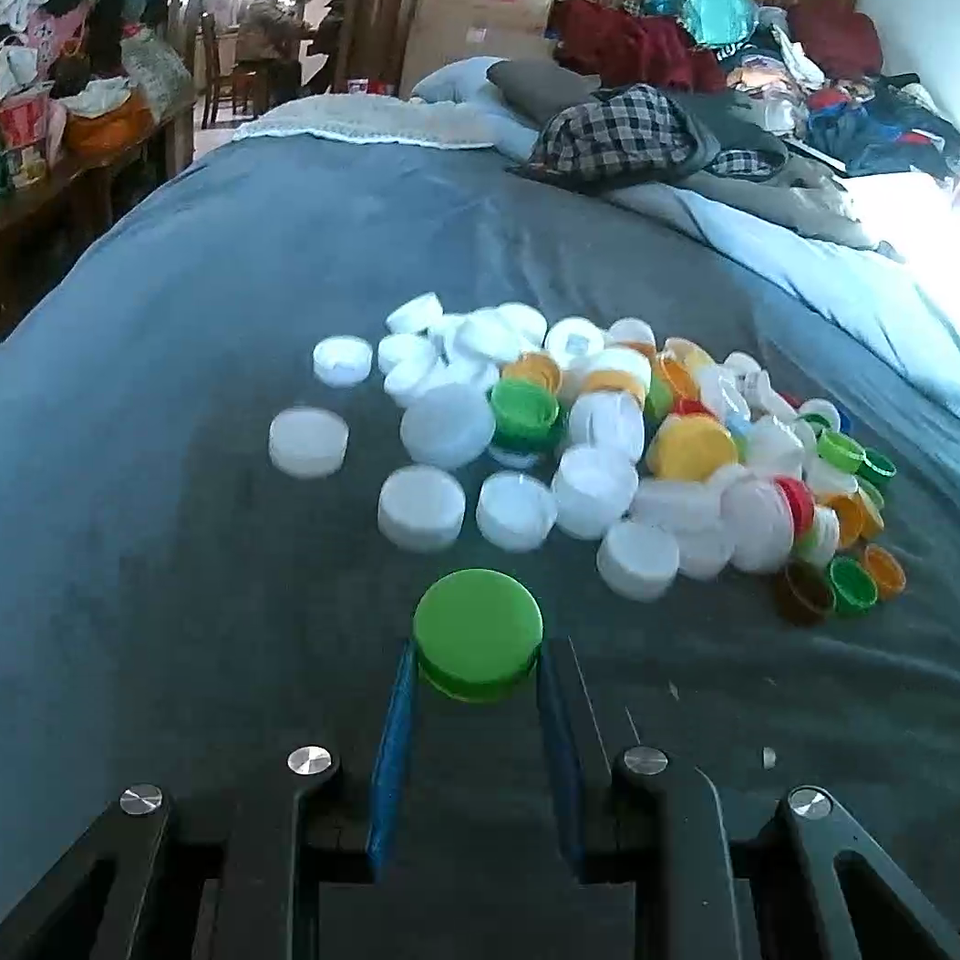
Someone faces the lens and wants the round green plastic cap at 476,627. Starting from the small white cap at 309,438, which way should they reach, their left or right?
left
Horizontally in the camera view, the space between the round green plastic cap at 476,627 and the small white cap at 309,438 lies on which side of the round green plastic cap at 476,627, right or left?
left
